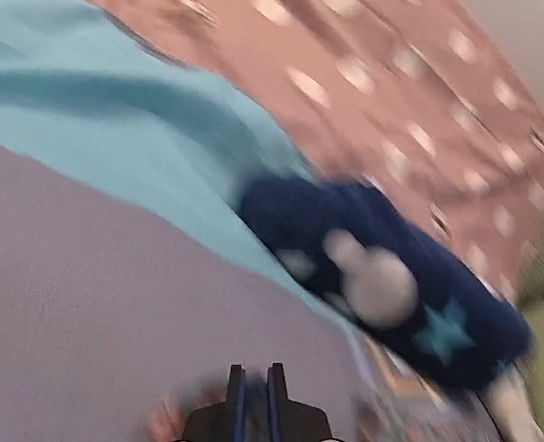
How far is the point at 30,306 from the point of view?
0.139 meters

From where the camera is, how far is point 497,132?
0.881 metres

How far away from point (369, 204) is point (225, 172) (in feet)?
0.465

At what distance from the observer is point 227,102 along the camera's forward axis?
37.5cm

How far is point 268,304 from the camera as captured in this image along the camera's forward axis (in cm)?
24.8

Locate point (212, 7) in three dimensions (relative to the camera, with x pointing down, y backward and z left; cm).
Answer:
(-32.4, -50.8, 8.3)

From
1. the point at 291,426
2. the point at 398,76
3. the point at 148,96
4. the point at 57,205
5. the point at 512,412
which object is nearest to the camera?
the point at 291,426

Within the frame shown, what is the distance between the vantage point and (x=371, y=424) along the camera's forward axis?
8.23 inches

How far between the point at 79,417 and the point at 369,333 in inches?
11.14

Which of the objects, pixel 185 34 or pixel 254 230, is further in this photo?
pixel 185 34

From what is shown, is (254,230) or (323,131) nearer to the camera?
(254,230)

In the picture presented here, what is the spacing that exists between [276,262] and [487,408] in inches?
14.11

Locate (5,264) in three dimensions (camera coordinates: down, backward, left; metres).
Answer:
(0.016, -0.144, 0.121)

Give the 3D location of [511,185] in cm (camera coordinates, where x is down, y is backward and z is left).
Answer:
(-11.9, -91.0, -65.8)

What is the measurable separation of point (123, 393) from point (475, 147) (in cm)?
94.3

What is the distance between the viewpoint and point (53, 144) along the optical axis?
229mm

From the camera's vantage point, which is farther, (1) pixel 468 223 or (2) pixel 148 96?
(1) pixel 468 223

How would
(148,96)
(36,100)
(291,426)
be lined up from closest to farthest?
(291,426) → (36,100) → (148,96)

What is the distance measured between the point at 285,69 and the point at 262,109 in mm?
154

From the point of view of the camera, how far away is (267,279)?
276 millimetres

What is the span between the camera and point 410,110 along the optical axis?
760 millimetres

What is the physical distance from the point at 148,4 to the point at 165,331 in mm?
445

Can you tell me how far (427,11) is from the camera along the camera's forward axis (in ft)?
2.476
